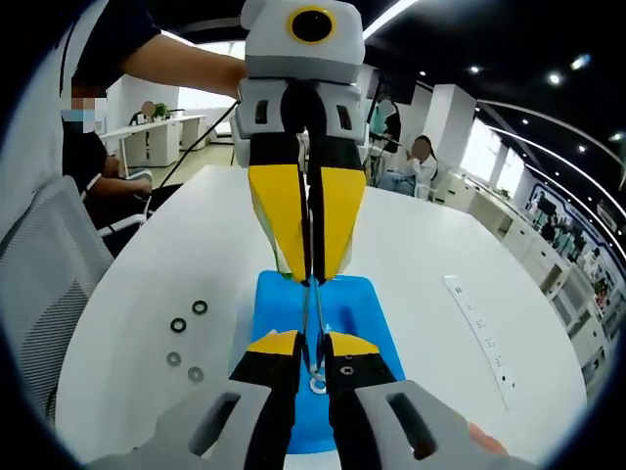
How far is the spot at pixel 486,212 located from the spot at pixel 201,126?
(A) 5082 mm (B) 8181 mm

A

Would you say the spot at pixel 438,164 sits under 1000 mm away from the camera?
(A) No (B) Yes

A

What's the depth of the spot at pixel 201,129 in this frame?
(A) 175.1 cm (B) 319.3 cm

B

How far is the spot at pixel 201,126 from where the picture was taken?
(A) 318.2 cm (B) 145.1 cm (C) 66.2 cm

A

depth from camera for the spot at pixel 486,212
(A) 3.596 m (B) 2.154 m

B

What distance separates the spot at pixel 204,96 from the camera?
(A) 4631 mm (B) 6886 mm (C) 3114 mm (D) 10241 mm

C

